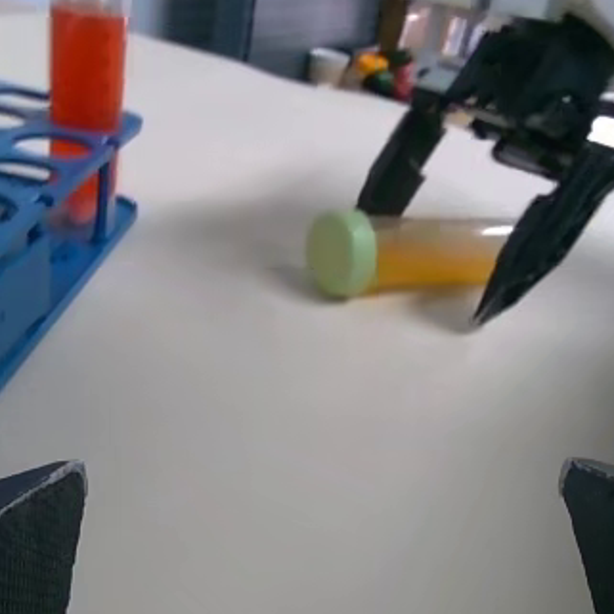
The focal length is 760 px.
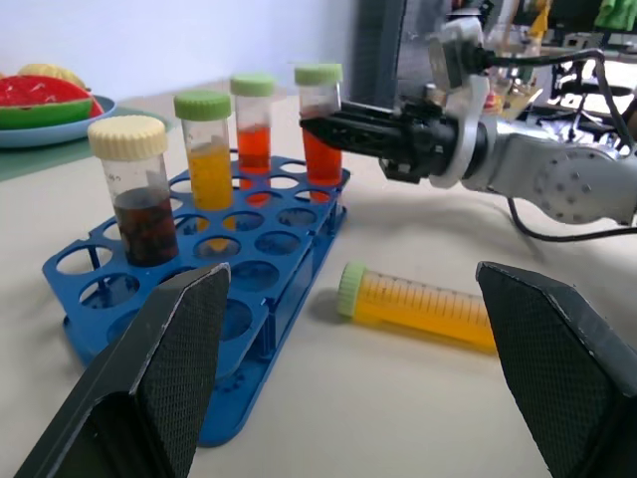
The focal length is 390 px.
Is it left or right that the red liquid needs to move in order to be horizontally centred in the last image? right
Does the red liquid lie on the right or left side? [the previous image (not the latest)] left
